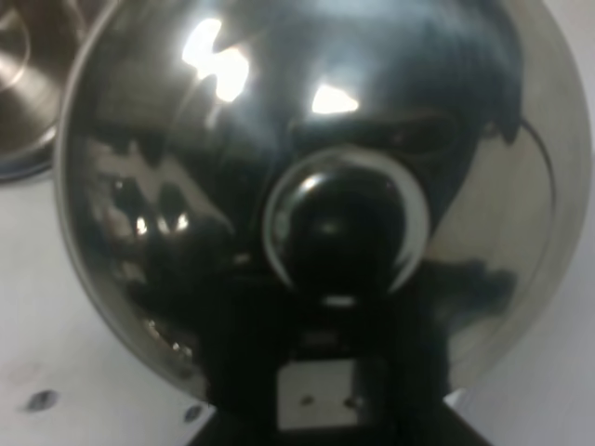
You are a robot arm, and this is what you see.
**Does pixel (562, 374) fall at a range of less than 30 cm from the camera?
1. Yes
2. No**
2. No

